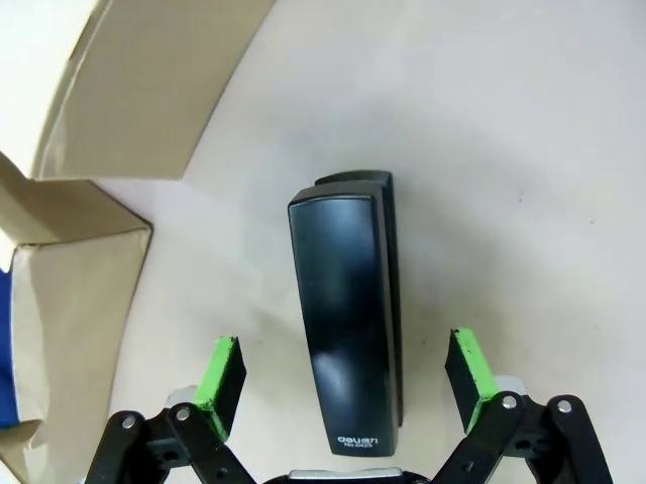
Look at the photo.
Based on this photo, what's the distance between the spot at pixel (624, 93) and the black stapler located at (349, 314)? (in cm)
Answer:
15.9 centimetres
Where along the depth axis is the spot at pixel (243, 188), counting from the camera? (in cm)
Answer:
16.7 centimetres
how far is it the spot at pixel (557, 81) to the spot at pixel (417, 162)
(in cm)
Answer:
7.6 centimetres
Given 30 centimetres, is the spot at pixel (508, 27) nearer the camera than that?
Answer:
yes
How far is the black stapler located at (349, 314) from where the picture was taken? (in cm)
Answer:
11.4 centimetres
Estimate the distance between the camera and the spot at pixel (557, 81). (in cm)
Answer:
12.5 centimetres
